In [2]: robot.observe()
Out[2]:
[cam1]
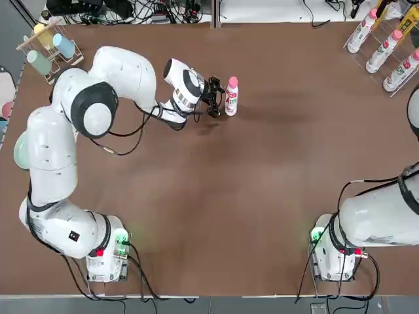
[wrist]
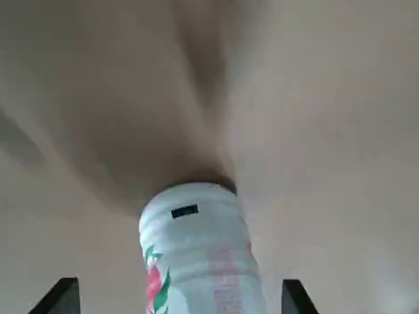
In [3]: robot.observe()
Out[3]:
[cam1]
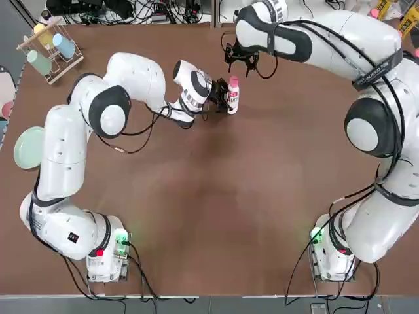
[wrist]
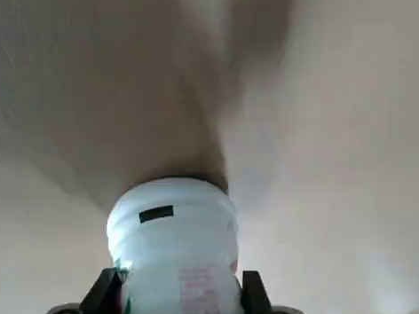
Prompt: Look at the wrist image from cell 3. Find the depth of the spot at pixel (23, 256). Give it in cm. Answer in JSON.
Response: {"result_cm": 18.8}

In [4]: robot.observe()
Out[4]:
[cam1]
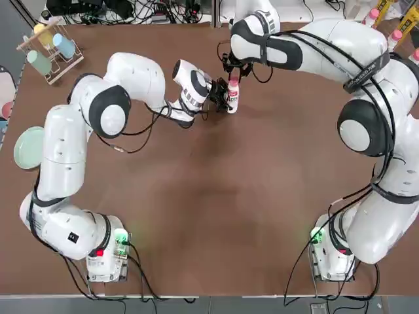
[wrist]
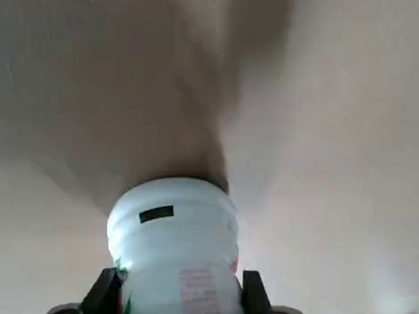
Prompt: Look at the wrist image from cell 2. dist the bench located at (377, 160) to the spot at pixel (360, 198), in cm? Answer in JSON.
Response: {"result_cm": 4.5}

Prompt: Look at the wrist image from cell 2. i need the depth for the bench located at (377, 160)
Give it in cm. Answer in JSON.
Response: {"result_cm": 21.5}

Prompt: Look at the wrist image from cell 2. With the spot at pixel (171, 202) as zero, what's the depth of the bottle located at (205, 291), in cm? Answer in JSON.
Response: {"result_cm": -3.2}

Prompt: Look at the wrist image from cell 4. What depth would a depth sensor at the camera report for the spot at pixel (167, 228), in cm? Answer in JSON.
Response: {"result_cm": 13.9}

